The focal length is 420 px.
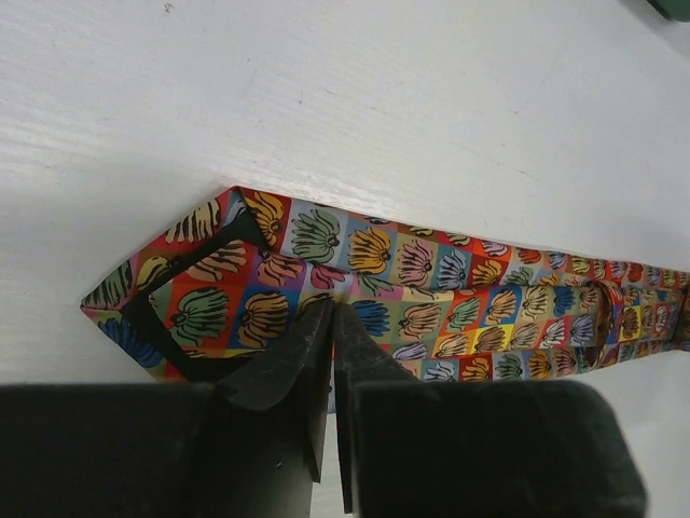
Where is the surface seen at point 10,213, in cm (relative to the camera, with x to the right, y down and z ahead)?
(-8.4, -1.3, 10.4)

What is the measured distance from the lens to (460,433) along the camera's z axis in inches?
1.21

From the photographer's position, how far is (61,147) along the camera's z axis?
0.107 metres

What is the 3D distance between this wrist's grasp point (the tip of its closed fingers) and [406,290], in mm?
31

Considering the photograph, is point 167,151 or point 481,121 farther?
point 481,121

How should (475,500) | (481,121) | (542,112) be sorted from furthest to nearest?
(542,112), (481,121), (475,500)

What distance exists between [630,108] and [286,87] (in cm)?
21.2

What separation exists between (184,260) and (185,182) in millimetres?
23

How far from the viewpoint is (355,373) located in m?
0.079

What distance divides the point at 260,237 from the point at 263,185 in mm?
17

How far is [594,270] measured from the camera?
9.13 inches

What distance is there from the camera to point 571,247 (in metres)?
0.227

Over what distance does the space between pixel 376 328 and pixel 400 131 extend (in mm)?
75

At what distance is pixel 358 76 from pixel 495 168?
7.8 centimetres

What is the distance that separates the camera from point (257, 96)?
5.14 inches

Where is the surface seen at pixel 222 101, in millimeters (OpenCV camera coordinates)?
(-38, -49, 126)

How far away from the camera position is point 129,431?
34 millimetres

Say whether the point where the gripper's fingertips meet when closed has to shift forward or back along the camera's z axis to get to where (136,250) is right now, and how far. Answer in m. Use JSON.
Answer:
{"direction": "back", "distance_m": 0.030}

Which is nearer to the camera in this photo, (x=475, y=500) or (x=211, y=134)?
(x=475, y=500)

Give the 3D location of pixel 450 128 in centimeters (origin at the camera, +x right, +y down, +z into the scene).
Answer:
(4.2, -5.6, 17.2)

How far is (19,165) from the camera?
10.3cm

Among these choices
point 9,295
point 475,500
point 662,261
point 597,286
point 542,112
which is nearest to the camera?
point 475,500

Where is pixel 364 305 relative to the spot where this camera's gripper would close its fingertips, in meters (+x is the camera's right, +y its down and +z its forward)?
(0.012, -0.001, 0.003)

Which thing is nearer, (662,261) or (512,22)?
(512,22)

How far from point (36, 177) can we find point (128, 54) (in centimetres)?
4.0

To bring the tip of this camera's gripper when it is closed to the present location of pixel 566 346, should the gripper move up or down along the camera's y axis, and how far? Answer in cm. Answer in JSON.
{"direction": "down", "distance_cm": 2.8}

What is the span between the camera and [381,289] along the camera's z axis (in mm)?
156
